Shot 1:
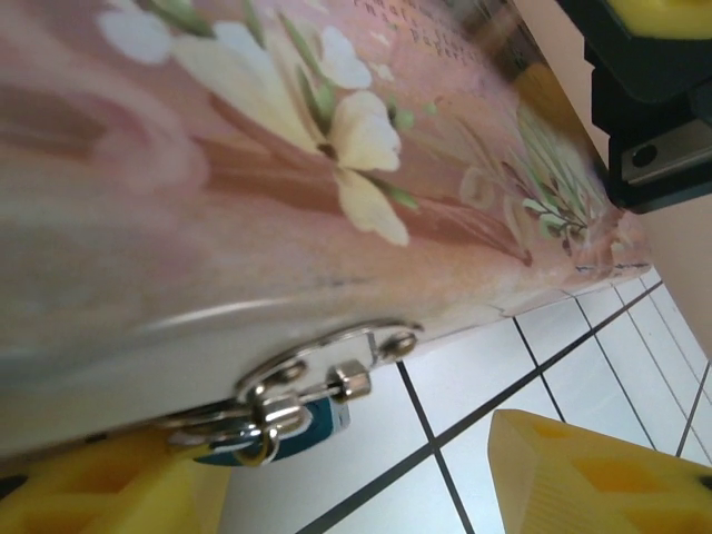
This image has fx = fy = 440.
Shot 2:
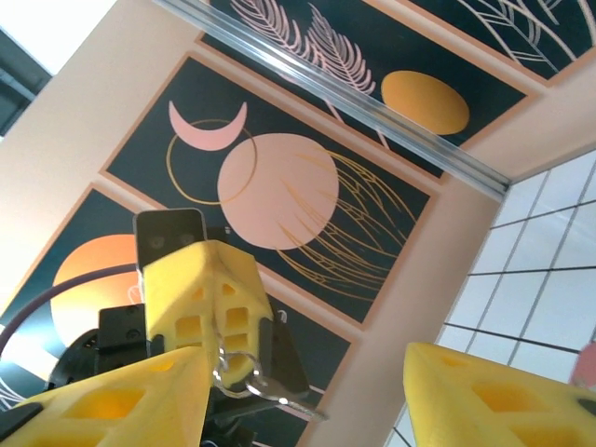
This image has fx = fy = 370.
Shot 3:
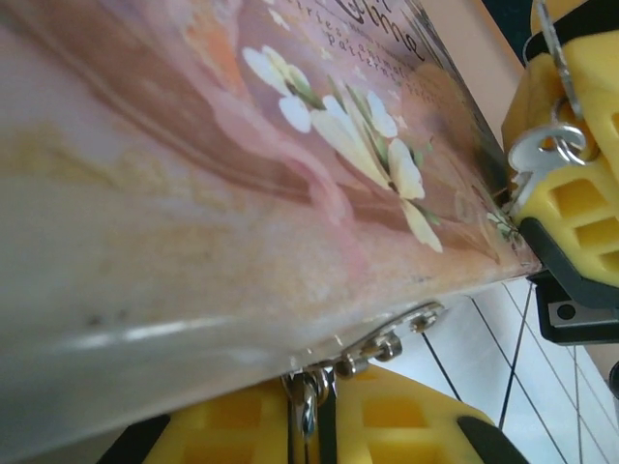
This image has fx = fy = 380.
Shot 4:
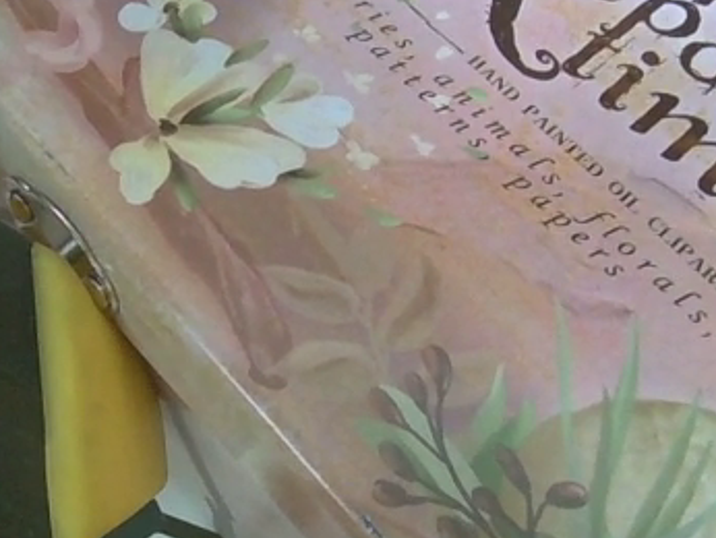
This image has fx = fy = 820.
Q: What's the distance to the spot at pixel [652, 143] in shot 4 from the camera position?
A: 4.8 in
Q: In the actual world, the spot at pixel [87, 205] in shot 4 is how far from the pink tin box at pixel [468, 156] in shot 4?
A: 2.0 in
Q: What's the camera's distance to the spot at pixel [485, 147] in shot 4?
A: 4.5 in
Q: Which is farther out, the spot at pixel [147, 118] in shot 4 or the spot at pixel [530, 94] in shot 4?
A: the spot at pixel [530, 94] in shot 4
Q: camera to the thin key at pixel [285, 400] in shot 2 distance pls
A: 7.0 in
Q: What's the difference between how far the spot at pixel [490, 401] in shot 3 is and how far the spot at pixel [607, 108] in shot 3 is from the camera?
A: 6.6 in
